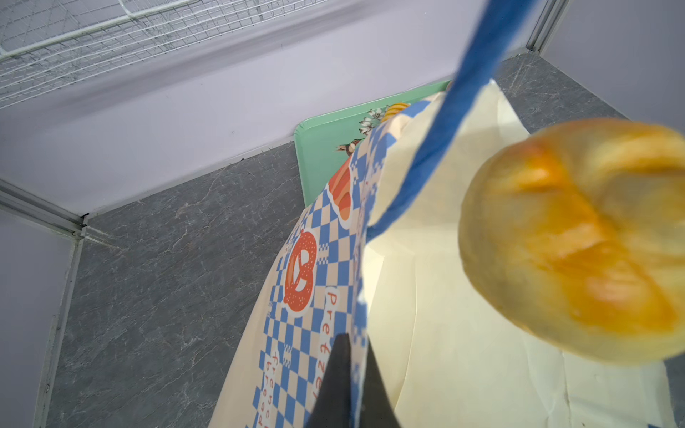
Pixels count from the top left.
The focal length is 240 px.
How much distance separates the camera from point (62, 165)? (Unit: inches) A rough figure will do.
approximately 18 inches
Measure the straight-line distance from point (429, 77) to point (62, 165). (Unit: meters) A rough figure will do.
approximately 0.78 meters
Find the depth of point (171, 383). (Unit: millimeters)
approximately 353 millimeters
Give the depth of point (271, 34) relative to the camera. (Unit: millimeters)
approximately 418 millimeters
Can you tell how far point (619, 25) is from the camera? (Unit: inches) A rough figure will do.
approximately 19 inches
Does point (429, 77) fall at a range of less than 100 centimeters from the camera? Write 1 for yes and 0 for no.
1
